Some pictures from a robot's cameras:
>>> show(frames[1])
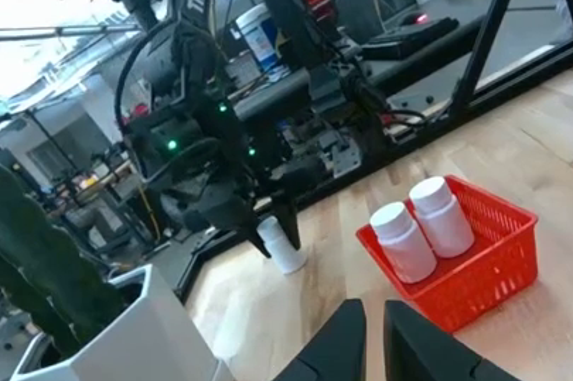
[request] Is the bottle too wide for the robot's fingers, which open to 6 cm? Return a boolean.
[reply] False
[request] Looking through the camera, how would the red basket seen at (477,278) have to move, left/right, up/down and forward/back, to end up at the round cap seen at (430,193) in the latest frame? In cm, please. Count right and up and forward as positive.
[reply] -2.0, +7.1, +7.1
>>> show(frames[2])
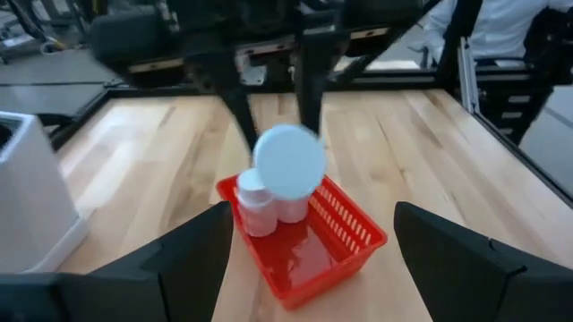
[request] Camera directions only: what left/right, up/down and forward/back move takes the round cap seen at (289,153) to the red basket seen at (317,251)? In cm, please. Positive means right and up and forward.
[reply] +3.1, -10.1, +17.5
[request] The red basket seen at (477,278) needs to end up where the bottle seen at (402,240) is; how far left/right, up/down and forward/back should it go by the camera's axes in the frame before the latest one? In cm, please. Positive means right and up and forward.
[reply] -4.8, +2.9, +5.7
